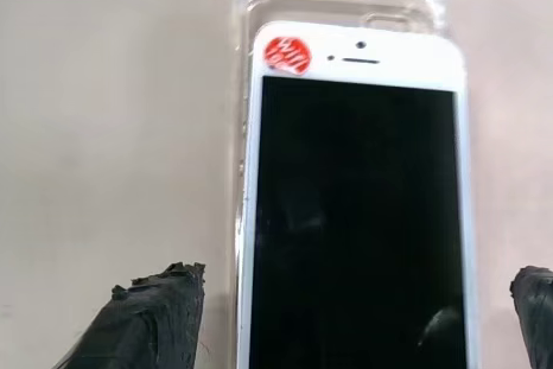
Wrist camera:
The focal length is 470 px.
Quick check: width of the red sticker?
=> From the image, the width of the red sticker is estimated at 12 millimetres.
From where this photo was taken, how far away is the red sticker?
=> Looking through the camera, the red sticker is about 113 millimetres away.
